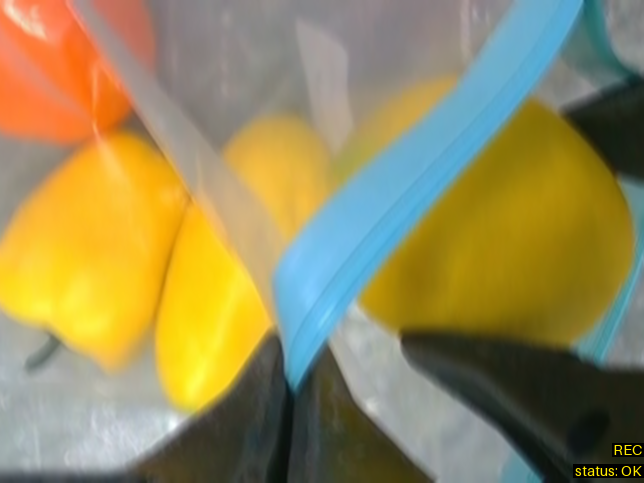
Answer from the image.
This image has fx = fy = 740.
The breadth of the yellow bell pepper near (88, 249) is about 5.9 centimeters.
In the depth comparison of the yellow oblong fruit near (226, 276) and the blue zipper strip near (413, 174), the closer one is the blue zipper strip.
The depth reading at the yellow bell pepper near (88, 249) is 26.9 centimeters.
